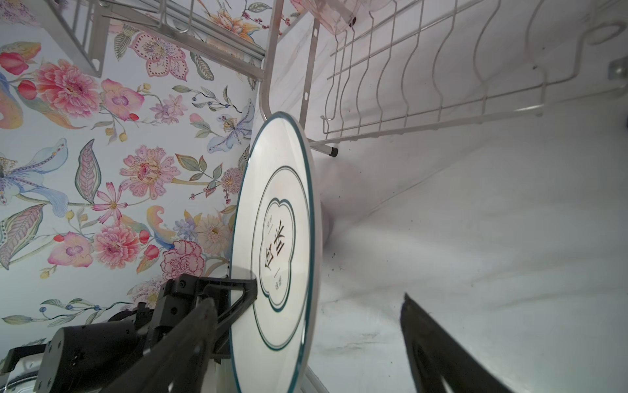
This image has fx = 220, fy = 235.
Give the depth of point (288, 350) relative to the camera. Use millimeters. Depth: 132 millimeters.
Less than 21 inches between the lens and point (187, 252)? no
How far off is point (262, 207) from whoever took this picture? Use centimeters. It's about 23.1 centimeters away.
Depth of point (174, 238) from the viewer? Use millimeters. Estimated at 728 millimeters.
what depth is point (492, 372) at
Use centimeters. 18.9 centimeters or so.
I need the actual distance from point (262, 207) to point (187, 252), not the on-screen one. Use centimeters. Roughly 66.0 centimeters in a straight line.
